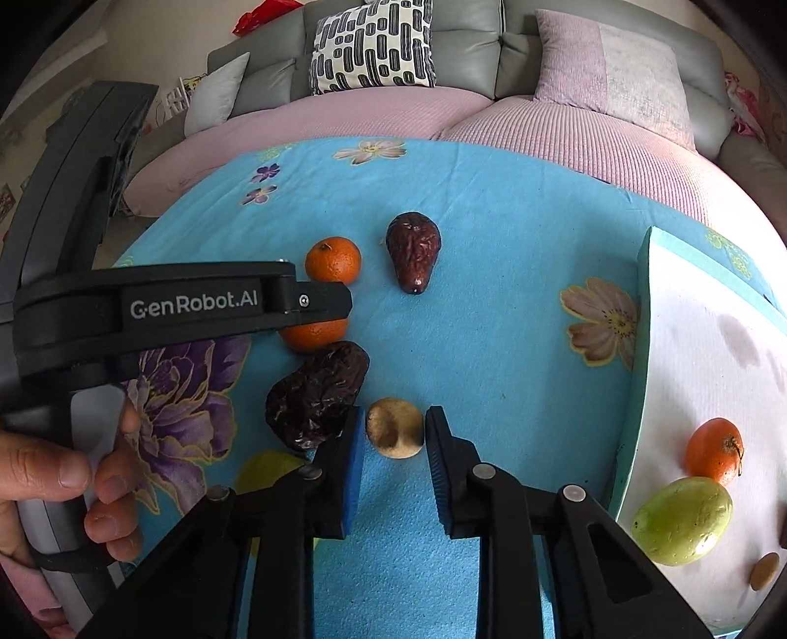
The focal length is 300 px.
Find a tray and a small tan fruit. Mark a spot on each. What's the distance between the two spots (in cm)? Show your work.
Tray: pixel (635, 393), depth ≈ 10.3 cm
Small tan fruit: pixel (395, 428), depth ≈ 11.4 cm
Offset across the image ≈ 11.0 cm
Depth offset = 11.4 − 10.3 = 1.1 cm
Straight-line distance = √(offset across the image² + depth offset²) = √(11.0² + 1.1²) = 11.1 cm
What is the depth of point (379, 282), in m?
0.185
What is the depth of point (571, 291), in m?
0.161
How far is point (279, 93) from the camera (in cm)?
85.1
